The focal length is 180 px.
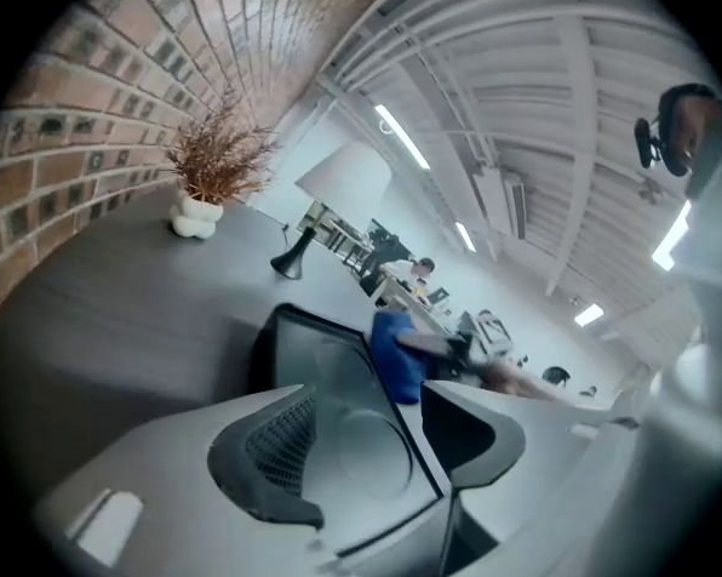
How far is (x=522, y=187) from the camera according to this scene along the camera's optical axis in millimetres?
1715

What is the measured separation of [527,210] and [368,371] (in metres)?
3.558

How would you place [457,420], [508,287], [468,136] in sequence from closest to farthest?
[457,420] → [468,136] → [508,287]

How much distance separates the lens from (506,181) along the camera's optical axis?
178.1cm

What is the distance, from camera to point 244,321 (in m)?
0.252

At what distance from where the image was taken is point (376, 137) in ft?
8.504

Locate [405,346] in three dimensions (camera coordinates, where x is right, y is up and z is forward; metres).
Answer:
(0.067, -0.088, 0.268)

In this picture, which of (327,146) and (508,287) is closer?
(327,146)

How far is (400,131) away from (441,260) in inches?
135.44

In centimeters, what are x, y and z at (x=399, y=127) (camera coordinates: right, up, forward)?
(50.4, 219.5, 199.1)

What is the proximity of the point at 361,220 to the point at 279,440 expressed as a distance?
413 millimetres

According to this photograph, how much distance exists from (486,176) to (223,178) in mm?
3004

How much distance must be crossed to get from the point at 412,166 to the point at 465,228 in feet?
6.623

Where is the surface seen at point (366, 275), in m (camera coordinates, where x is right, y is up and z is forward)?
(0.071, 0.166, 2.372)

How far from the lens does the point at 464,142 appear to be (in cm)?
187.5

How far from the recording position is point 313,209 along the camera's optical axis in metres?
3.684

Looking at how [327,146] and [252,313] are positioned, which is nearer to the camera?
[252,313]

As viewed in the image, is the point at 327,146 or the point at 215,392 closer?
the point at 215,392

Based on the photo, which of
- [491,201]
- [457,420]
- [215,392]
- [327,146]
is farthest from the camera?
[327,146]

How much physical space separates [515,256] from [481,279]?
3.444 ft

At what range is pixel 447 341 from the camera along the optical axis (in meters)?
0.253

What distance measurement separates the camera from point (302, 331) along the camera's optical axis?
0.712 feet

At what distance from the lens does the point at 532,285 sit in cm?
330.7
